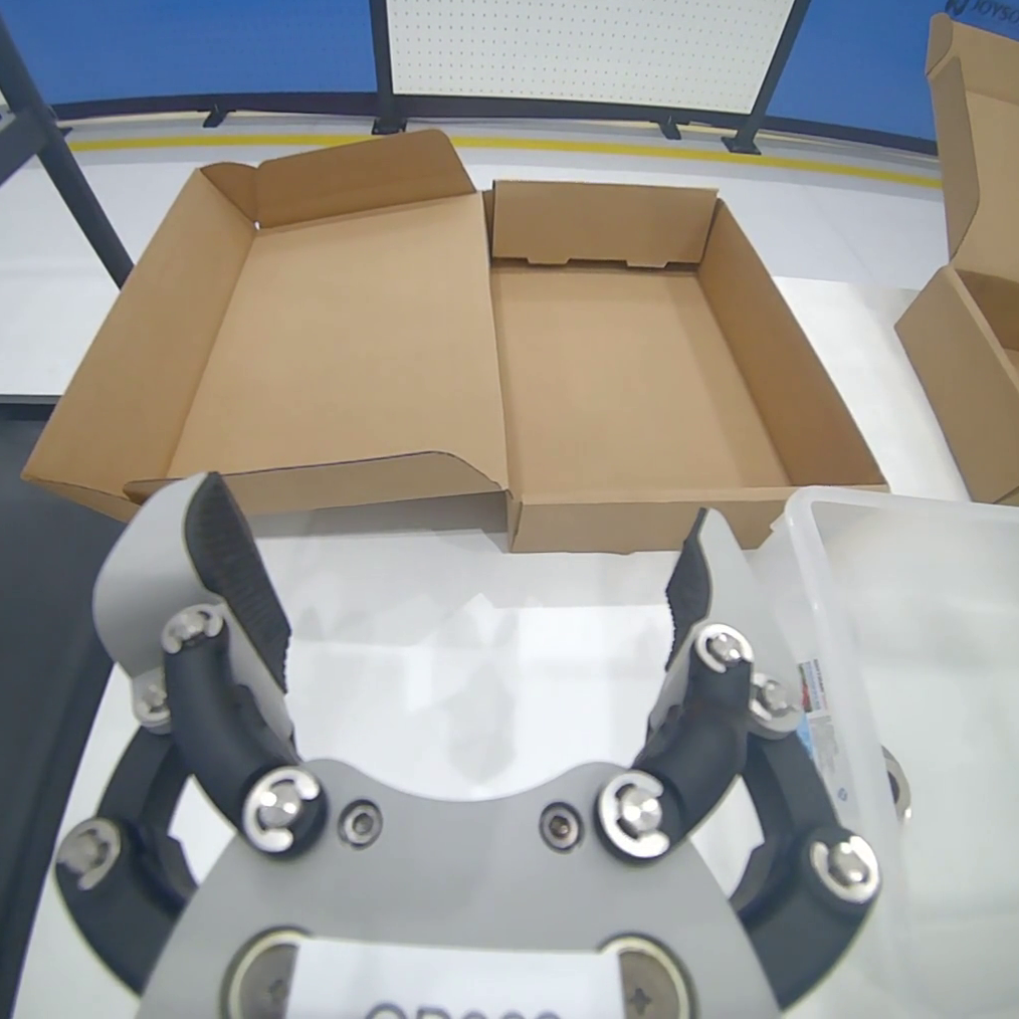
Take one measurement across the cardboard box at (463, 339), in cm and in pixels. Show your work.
Physical span ≈ 45.9 cm
Opposite edges: (112, 310), (823, 369)
Apparent span = √((823 − 112)² + (369 − 310)²) = 713 px
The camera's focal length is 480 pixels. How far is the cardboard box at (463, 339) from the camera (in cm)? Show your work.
Distance from the camera = focal length × physical span ÷ apparent span = 480 × 45.9 ÷ 713 = 30.9 cm
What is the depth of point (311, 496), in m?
0.242
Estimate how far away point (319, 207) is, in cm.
39.7
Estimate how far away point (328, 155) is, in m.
0.371
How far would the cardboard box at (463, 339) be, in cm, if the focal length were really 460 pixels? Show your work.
Distance from the camera = focal length × physical span ÷ apparent span = 460 × 45.9 ÷ 713 = 29.6 cm
